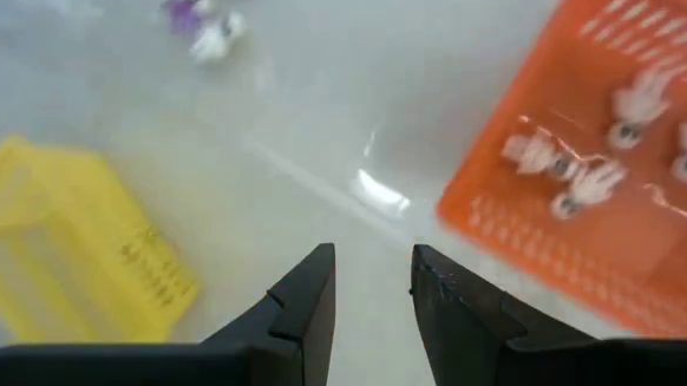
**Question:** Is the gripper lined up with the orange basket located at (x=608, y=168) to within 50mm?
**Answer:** no

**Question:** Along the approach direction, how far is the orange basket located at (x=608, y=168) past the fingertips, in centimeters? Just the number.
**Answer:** 8.1

